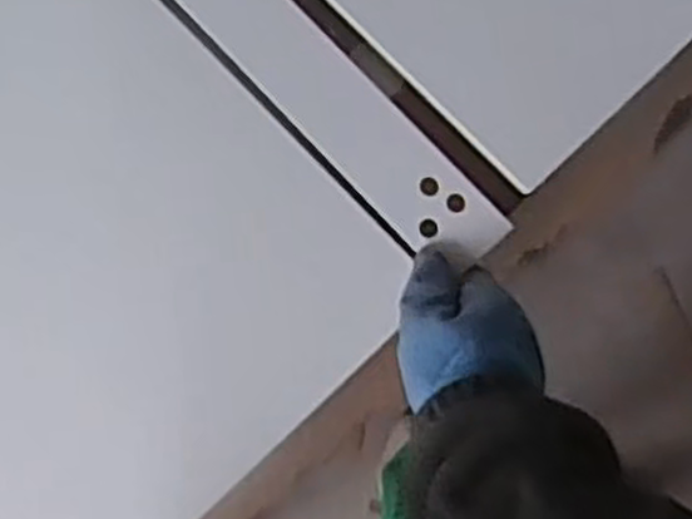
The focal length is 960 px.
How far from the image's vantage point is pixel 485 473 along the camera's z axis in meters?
0.46

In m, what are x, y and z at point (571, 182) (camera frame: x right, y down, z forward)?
(0.279, -0.104, 1.275)

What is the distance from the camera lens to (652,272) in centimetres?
131.8

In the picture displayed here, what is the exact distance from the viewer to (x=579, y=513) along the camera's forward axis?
1.432 feet

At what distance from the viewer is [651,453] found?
4.320 ft

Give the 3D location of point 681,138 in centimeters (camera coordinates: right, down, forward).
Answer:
(43.5, -16.7, 133.9)

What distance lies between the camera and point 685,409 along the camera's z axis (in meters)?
1.31

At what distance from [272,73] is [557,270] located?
0.79 metres

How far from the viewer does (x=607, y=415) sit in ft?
4.31

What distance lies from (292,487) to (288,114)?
803 millimetres

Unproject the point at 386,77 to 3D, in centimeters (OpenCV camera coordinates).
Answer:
(2.4, -11.5, 60.1)

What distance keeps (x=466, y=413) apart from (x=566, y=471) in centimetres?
5.2

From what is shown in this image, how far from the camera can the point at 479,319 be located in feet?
1.75

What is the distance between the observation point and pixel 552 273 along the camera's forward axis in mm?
1291

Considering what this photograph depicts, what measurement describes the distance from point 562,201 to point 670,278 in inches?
8.49

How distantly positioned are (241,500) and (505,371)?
82.2cm

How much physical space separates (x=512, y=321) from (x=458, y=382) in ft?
0.20

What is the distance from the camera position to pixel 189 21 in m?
0.58
